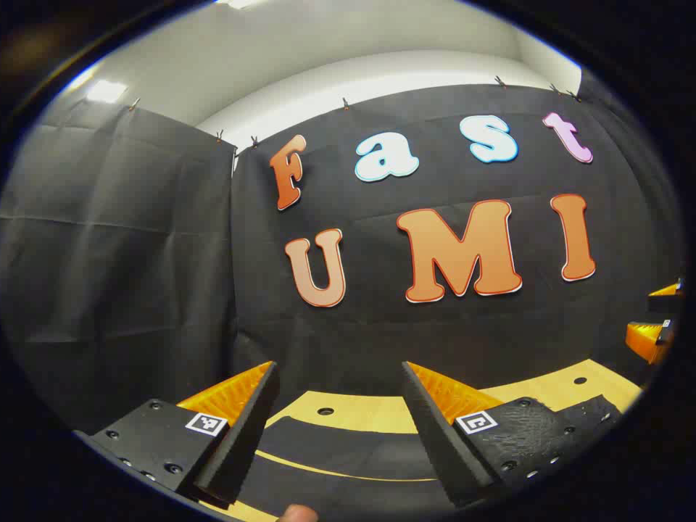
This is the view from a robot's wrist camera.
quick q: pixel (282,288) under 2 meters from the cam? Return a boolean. True
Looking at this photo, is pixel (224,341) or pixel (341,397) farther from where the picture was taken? Pixel (224,341) sits farther back.
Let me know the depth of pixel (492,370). Estimated at 0.589 meters.
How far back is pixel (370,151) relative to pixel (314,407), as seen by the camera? About 0.118 meters.
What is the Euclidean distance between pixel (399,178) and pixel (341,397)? Around 0.918 meters, point to point.
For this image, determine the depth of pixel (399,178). Maybe 0.729 meters.
